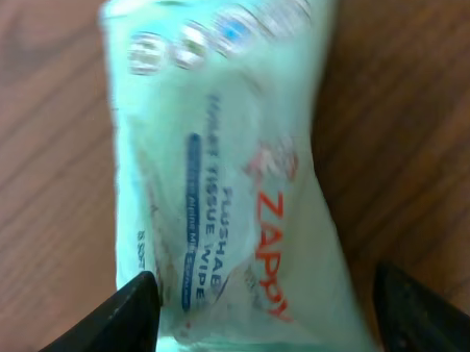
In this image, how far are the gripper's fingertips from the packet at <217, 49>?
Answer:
7.2 cm
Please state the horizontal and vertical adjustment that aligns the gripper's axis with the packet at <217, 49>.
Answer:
left: 1.2 cm, up: 6.3 cm
